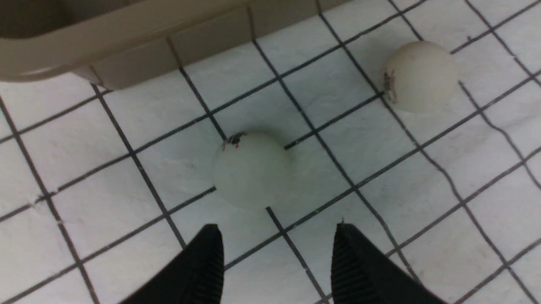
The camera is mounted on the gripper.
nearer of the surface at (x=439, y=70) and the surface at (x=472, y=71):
surface at (x=439, y=70)
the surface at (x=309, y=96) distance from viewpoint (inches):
9
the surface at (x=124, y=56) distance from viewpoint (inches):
7
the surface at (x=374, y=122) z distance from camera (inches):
9
